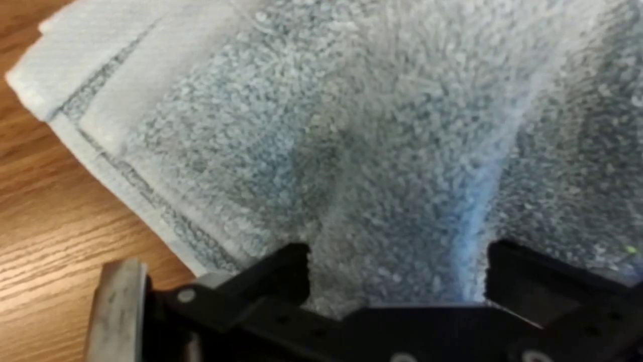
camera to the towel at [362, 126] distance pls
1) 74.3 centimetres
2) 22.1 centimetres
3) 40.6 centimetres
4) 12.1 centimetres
4)
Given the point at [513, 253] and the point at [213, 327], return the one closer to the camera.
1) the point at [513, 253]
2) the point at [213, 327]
2)
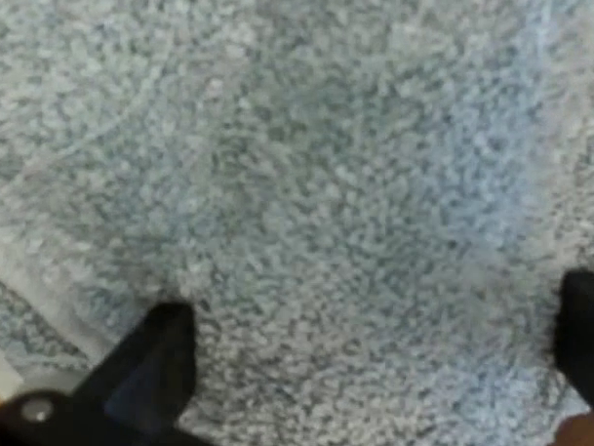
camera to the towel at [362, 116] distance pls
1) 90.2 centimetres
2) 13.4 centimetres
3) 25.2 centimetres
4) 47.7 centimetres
2)
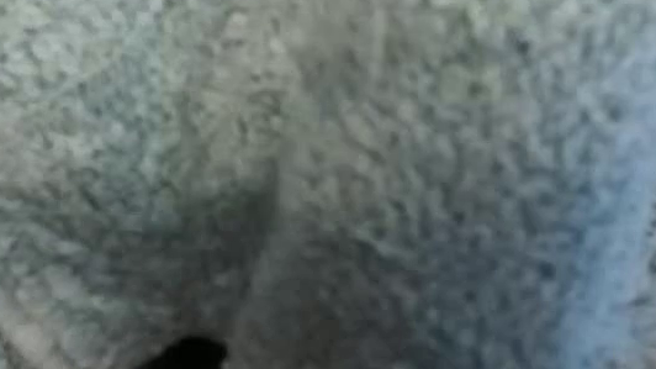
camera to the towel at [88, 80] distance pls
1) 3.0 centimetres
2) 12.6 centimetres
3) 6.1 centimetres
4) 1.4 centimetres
2)
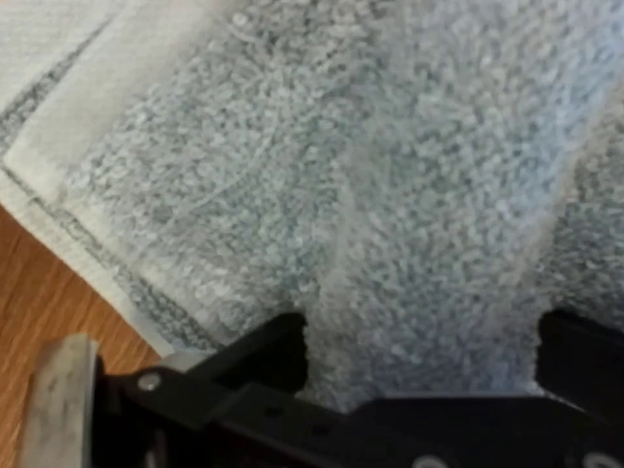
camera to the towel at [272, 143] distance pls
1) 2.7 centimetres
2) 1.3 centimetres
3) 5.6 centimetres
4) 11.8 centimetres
4)
